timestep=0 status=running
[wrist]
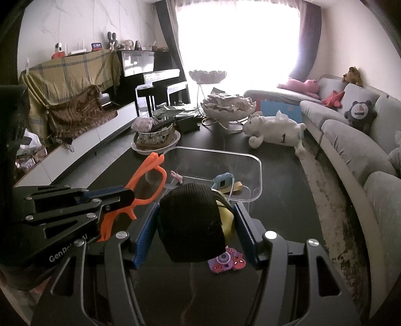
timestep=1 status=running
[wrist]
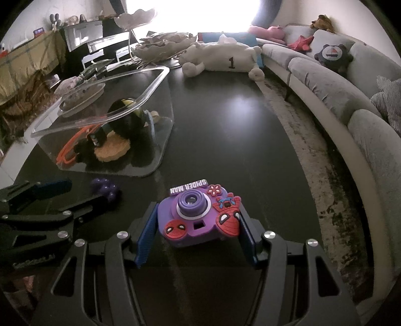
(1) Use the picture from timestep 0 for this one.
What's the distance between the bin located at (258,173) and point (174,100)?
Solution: 2.798 metres
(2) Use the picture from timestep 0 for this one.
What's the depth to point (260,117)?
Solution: 0.579 metres
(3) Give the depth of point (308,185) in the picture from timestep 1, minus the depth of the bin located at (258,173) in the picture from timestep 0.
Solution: -0.150 metres
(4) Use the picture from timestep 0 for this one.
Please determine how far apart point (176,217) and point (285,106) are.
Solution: 0.815 metres
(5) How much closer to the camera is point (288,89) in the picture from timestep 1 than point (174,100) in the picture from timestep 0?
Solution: 1.748 metres
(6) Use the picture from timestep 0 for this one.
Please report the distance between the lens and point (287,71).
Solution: 1.993 metres
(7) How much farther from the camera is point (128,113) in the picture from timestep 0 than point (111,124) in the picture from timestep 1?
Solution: 1.450 metres
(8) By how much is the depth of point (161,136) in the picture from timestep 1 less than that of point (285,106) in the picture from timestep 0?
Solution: 0.430 metres
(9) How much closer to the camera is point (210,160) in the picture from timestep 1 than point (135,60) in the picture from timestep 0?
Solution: 1.449 metres
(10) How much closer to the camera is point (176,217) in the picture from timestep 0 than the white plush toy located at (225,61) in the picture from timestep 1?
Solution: 0.307 metres
